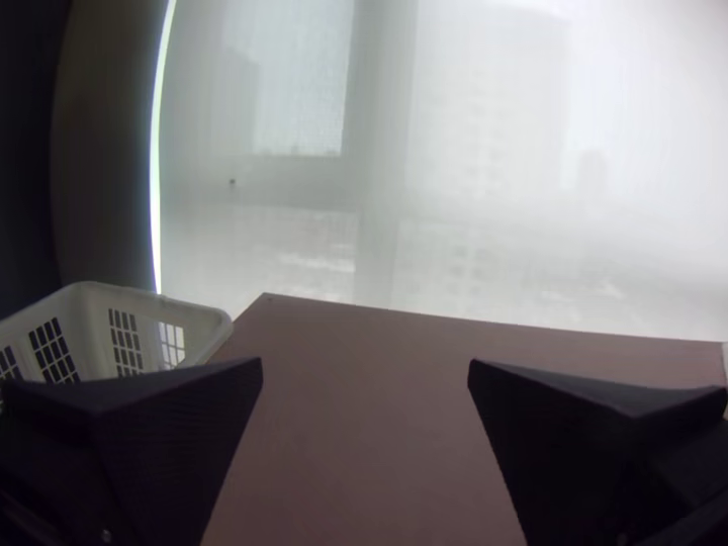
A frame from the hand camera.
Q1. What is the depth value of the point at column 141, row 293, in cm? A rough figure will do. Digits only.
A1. 51

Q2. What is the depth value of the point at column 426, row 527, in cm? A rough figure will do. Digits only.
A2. 21

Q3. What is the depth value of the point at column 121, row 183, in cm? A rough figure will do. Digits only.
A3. 74

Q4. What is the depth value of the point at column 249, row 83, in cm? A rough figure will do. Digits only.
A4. 63

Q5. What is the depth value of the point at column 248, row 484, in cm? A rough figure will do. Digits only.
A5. 24

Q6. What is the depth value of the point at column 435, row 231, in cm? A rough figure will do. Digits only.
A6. 67

